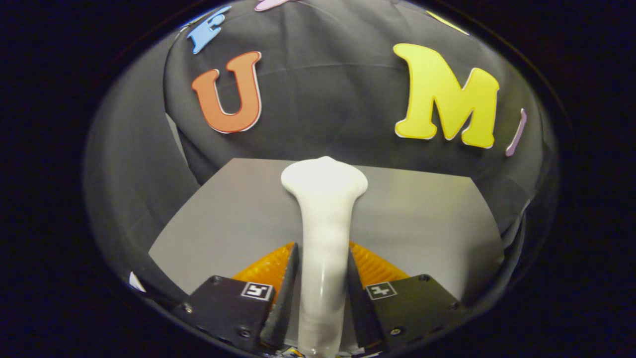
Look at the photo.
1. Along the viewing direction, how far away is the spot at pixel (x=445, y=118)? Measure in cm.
28.5 cm.
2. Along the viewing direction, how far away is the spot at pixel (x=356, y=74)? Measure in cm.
27.3 cm.
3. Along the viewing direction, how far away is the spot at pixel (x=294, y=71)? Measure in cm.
28.3 cm.
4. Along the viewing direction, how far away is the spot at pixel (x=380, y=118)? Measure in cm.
33.8 cm.
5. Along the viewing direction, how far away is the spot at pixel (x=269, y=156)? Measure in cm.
46.4 cm.
